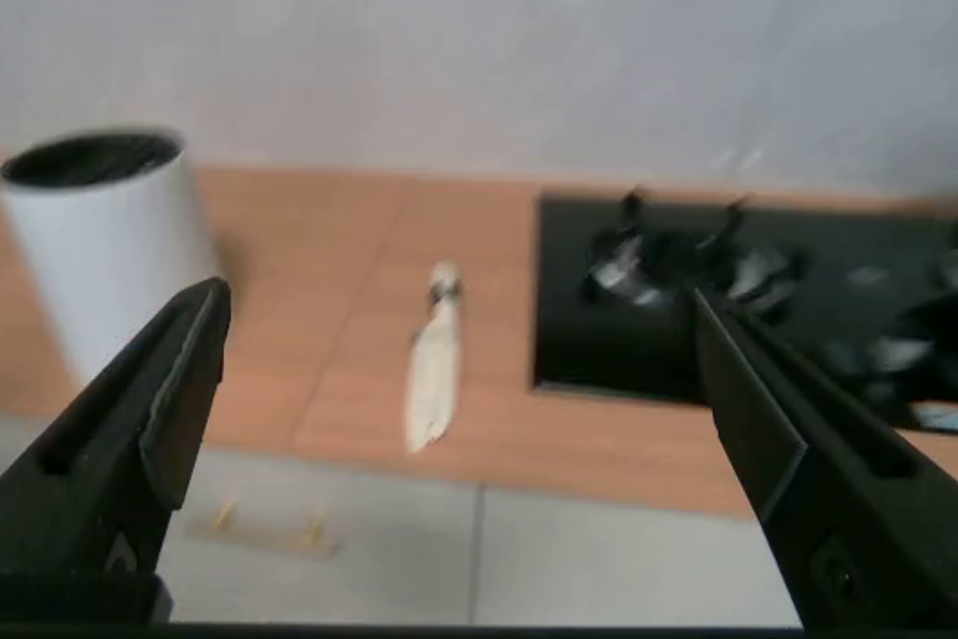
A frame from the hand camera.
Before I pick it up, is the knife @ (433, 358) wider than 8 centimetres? no
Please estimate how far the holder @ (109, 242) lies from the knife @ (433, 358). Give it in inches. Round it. 11 inches
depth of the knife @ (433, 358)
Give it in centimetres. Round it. 51 centimetres
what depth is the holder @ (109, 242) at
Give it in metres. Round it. 0.45 metres
